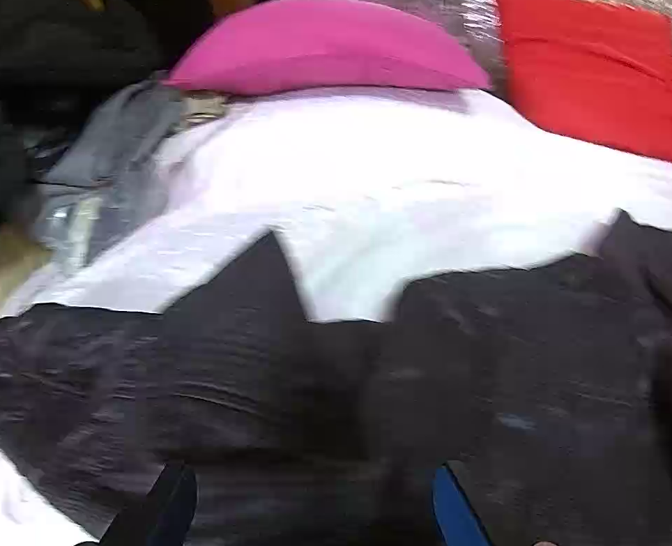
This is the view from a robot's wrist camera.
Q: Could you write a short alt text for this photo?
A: Dark cloth laid out on a white bedspread, seen from a gripper's camera.
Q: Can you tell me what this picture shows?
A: A dark piece of fabric, possibly a garment, is spread across a white-covered bed with brightly coloured pillows at the far side and gripper tips at the bottom edge.
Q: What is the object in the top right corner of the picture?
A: A red pillow
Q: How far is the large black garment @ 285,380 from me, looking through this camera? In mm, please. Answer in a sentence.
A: In camera coordinates, the large black garment @ 285,380 has a depth of 175 millimeters.
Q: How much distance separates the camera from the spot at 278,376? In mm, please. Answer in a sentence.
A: The spot at 278,376 has a depth from the camera of 175 millimeters.
